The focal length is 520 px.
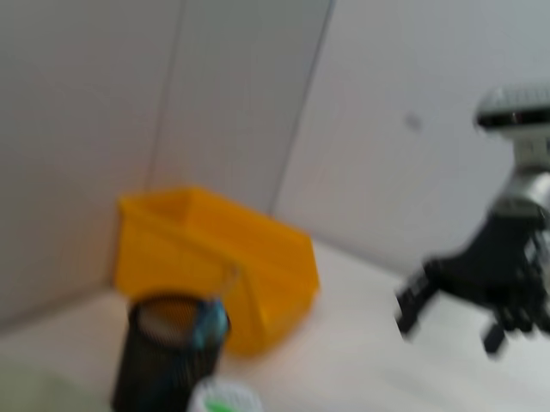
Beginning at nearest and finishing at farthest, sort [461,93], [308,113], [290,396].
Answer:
[290,396]
[461,93]
[308,113]

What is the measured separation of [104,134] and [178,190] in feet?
0.541

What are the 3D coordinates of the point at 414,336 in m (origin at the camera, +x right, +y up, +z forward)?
(0.189, -0.167, 0.687)

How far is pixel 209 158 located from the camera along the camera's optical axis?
0.756 metres

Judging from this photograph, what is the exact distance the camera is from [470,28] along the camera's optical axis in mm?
828

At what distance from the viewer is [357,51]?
35.52 inches

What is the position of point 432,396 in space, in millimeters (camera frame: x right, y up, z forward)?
(178, -205, 576)

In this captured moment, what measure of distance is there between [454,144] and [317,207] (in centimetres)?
26.7

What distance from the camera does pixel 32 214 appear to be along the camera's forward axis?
500mm

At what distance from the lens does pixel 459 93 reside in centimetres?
85.2

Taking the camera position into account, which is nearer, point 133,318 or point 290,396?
point 133,318

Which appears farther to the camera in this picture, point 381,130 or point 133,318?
point 381,130

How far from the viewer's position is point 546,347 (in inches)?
29.86

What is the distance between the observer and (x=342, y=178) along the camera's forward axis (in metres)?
0.960

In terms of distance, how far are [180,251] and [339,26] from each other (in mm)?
539

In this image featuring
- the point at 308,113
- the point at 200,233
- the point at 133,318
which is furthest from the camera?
the point at 308,113

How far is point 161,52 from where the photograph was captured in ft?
1.882

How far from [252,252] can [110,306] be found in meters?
0.188

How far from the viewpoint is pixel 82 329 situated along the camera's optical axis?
1.715 feet

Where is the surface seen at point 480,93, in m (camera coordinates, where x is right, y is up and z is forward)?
(0.336, 0.183, 0.840)

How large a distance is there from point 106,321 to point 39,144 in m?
0.192

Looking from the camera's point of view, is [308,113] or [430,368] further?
[308,113]

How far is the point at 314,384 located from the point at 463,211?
0.483m
